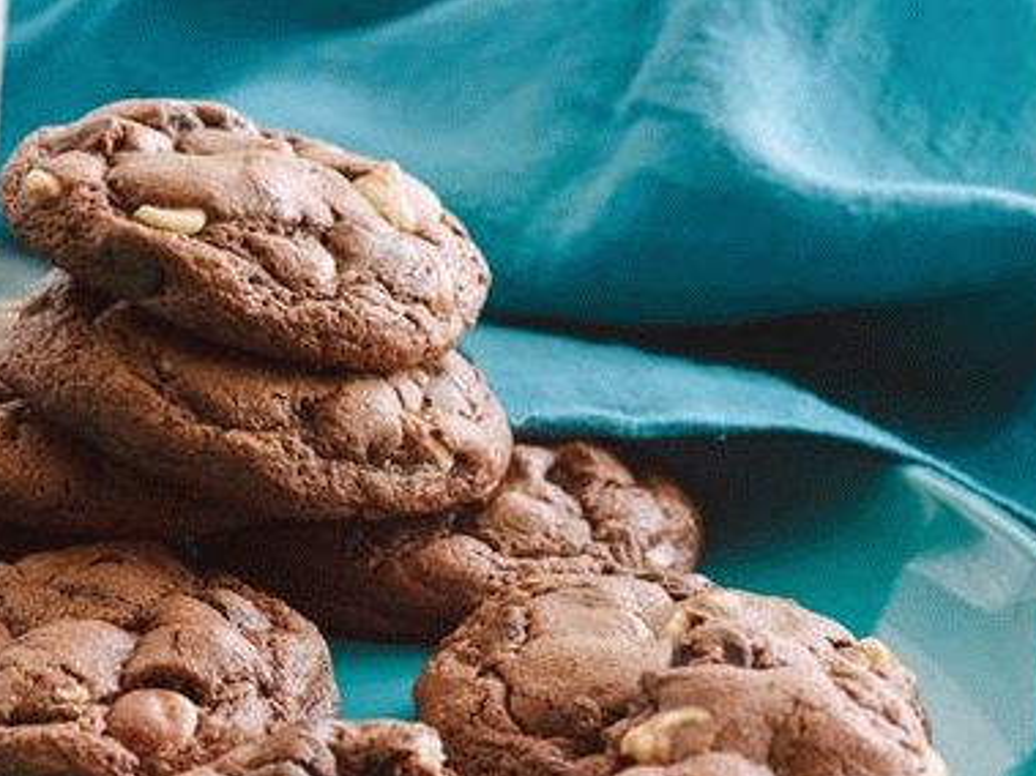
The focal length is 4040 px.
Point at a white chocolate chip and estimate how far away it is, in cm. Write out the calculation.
Location: (668, 736)
Edges: (619, 750), (712, 719)
Apparent size = √((712 − 619)² + (750 − 719)²) = 98 px
Real size ≈ 1.3 cm
Distance from the camera = focal length × real size ÷ apparent size = 4040 × 1.3 ÷ 98 = 53.6 cm
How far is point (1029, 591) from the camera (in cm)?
67.4
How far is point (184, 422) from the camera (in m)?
0.615
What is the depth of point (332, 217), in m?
0.632
